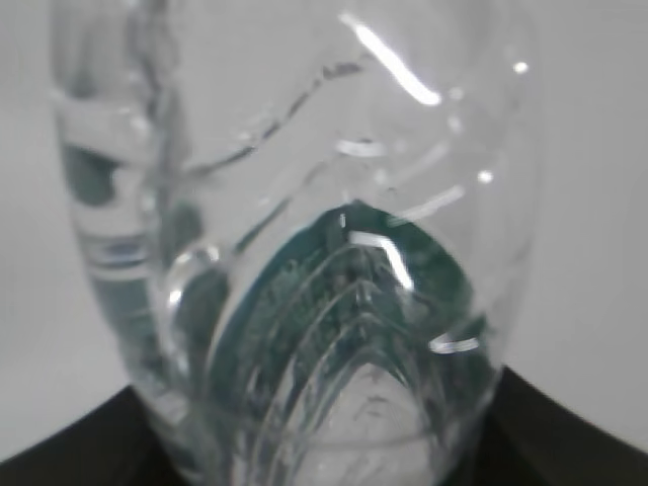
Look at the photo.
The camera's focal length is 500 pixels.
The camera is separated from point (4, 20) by 8.7 inches.
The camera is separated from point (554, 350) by 11.4 inches.
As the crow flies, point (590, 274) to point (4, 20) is 12.7 inches.
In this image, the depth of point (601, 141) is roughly 11.2 inches.
